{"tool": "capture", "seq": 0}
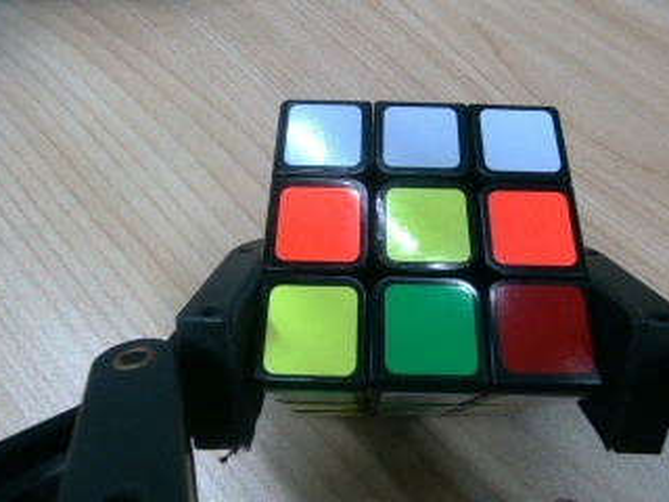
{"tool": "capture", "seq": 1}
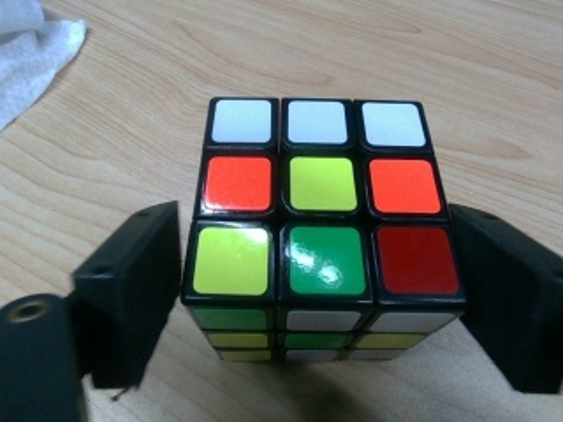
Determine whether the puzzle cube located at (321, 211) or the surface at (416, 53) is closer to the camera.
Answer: Between the puzzle cube located at (321, 211) and the surface at (416, 53), the one that comes first in depth is the puzzle cube located at (321, 211).
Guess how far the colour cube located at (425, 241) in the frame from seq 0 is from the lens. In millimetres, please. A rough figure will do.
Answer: The distance from the camera to the colour cube located at (425, 241) in the frame from seq 0 is 75 mm.
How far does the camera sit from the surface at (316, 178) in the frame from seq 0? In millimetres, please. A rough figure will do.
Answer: The distance from the camera to the surface at (316, 178) in the frame from seq 0 is 78 mm.
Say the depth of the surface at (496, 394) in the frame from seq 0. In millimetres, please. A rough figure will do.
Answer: From the lens, the surface at (496, 394) in the frame from seq 0 is about 68 mm away.
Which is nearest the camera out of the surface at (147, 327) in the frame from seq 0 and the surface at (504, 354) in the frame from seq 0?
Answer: Of the surface at (147, 327) in the frame from seq 0 and the surface at (504, 354) in the frame from seq 0, the lower depth value goes to the surface at (504, 354) in the frame from seq 0.
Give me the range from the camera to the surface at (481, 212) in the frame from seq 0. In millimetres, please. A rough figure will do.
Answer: The surface at (481, 212) in the frame from seq 0 sits 76 mm from the camera.
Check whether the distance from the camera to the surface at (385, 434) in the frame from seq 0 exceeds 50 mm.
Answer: yep
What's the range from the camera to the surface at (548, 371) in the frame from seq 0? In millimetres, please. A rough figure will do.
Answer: From the lens, the surface at (548, 371) in the frame from seq 0 is about 67 mm away.
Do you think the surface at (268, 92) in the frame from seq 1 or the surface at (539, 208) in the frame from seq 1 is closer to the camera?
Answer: Depth-wise, of the surface at (268, 92) in the frame from seq 1 and the surface at (539, 208) in the frame from seq 1, the nearer is the surface at (539, 208) in the frame from seq 1.
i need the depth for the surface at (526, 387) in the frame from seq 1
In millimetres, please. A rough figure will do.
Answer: The estimated depth of the surface at (526, 387) in the frame from seq 1 from the camera is 68 mm.
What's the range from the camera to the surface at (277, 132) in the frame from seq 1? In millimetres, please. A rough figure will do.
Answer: The surface at (277, 132) in the frame from seq 1 lies at roughly 81 mm from the camera.
